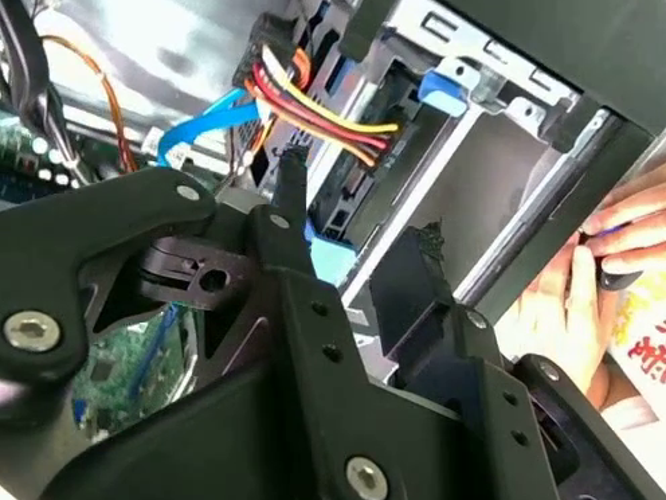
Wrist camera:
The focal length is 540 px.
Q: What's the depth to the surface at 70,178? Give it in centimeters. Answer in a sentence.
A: The surface at 70,178 is at a depth of 30.3 cm.
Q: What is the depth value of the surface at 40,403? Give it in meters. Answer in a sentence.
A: The z-distance from the camera to the surface at 40,403 is 0.062 m.
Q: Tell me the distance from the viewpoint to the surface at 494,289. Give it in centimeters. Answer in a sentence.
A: The surface at 494,289 is at a depth of 23.2 cm.
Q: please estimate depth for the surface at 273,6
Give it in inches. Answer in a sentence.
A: The range from the camera to the surface at 273,6 is 11.9 in.
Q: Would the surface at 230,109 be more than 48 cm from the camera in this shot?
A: no
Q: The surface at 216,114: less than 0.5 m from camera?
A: yes
